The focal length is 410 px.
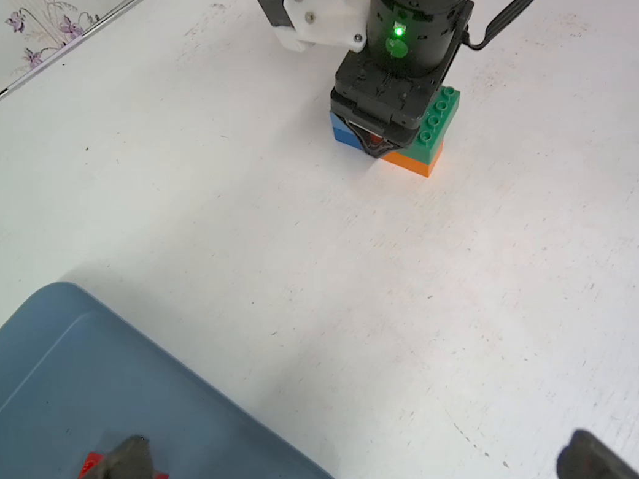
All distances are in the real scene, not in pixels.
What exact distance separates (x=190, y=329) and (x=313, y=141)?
18.7 cm

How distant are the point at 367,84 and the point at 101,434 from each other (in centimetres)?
29.0

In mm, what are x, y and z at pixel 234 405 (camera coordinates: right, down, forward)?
(-55, 104, 292)

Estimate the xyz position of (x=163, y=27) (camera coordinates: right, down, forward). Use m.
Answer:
(-0.185, -0.240, 0.508)

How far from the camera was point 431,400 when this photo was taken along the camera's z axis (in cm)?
28.0

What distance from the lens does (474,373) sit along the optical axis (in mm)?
282

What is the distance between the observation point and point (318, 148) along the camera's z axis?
38.9cm

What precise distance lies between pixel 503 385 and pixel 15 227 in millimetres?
437

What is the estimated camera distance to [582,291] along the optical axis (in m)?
0.29

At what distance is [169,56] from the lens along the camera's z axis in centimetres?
48.3

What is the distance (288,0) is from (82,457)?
32.0 centimetres

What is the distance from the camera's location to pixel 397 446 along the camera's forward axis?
27.3 cm

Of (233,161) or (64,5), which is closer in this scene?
(233,161)

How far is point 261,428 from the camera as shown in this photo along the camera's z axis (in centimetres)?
28.7

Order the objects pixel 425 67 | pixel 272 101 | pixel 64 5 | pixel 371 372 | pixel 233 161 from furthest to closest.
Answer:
pixel 64 5, pixel 272 101, pixel 233 161, pixel 371 372, pixel 425 67

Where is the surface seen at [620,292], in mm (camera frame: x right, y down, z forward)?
(222, 36, 286)

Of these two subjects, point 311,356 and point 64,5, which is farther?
point 64,5

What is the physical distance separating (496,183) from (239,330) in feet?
0.78

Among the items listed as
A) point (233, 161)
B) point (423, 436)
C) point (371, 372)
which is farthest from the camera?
point (233, 161)

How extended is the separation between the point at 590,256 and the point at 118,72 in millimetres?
508

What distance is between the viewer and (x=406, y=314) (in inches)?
12.14

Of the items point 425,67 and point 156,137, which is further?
point 156,137

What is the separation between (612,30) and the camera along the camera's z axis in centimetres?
39.2
